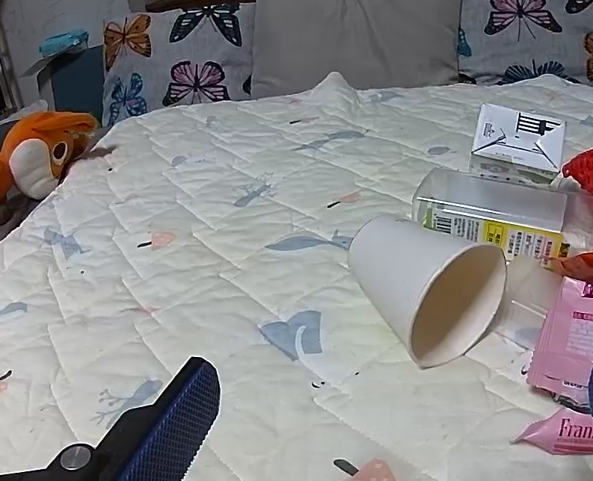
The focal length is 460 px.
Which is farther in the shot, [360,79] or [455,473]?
[360,79]

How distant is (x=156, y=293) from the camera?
0.354m

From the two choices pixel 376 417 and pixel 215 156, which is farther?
pixel 215 156

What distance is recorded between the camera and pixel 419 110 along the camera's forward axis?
21.99 inches

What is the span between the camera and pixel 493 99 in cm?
56.7

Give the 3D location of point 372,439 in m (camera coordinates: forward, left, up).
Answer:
(0.220, -0.036, -0.103)

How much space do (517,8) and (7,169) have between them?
3.985 feet

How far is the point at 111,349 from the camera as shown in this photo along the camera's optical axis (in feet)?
1.013

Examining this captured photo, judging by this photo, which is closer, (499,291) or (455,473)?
(455,473)

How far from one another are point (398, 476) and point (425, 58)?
1134 millimetres

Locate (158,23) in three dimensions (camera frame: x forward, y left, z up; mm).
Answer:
(1204, 433, 618)

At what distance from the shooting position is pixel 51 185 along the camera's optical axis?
21.63 inches

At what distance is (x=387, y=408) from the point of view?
233mm

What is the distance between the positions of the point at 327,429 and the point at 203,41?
1216 mm

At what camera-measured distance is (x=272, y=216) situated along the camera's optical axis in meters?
0.412

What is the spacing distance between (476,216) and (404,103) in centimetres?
33.6

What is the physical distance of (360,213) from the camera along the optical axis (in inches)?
15.26

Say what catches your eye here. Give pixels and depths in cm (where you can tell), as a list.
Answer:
- plush orange toy [2,176]
- white carton [518,143]: 28.4 cm
- clear plastic bottle [499,221]
- small pink sachet [563,434]: 17.7 cm
- tipped paper cup [428,299]
